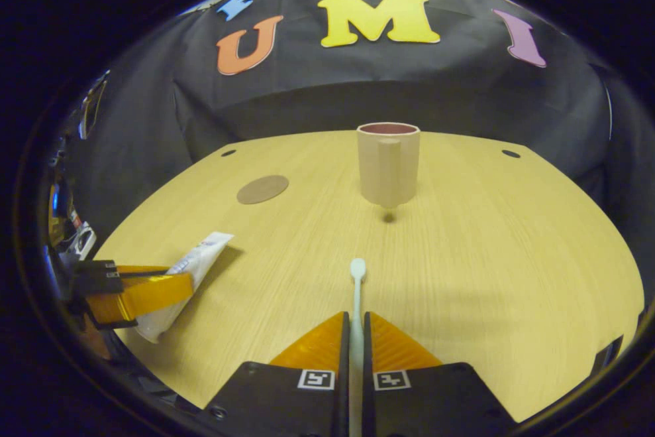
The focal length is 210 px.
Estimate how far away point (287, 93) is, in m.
0.517
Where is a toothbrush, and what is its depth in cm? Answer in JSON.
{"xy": [357, 294], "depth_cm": 16.4}
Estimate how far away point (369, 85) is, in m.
0.473
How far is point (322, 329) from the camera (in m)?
0.112
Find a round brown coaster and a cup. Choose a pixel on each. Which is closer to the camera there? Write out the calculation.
Round brown coaster: at (263, 189), depth ≈ 33.0 cm
Cup: at (387, 165), depth ≈ 20.2 cm
Comparison: 20.2 < 33.0
Closer to the camera: cup
